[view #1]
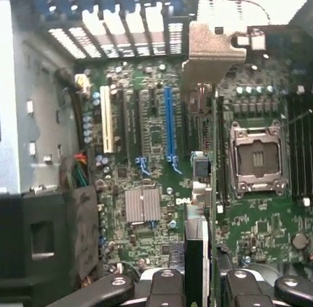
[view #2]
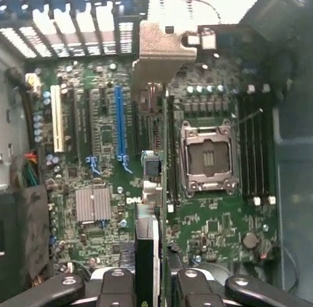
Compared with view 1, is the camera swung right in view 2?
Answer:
yes
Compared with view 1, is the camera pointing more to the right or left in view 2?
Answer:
right
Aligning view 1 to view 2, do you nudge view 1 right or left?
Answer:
left
